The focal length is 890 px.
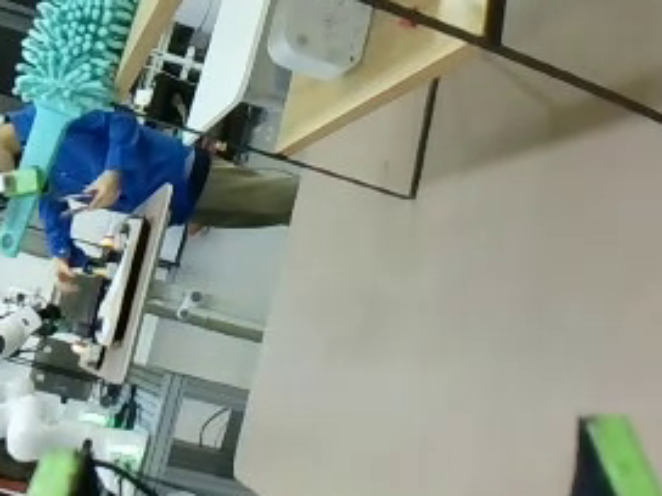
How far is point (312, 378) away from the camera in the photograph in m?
1.062

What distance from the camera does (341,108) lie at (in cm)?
69.6

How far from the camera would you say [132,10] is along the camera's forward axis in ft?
2.320

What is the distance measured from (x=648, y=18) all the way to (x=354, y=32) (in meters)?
0.227

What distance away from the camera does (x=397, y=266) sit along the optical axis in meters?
0.923

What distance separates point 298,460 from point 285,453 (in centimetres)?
4.7

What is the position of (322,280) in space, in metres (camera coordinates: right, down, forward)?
(-0.010, 0.042, 1.132)

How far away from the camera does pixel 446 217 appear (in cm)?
85.5

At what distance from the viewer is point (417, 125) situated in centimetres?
98.2

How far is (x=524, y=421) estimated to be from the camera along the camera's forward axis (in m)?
0.644

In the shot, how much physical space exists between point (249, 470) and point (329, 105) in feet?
2.089

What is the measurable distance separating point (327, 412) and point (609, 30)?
1.738ft

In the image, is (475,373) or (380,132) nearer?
(475,373)

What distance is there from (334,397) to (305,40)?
1.459 feet

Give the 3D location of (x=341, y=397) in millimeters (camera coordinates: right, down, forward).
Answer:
(14, 163, 959)

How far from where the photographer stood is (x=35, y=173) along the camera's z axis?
703 mm

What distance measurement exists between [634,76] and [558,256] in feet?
0.477

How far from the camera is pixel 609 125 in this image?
64.2cm

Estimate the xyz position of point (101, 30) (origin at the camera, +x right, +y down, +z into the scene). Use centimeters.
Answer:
(-18.8, -18.0, 70.1)
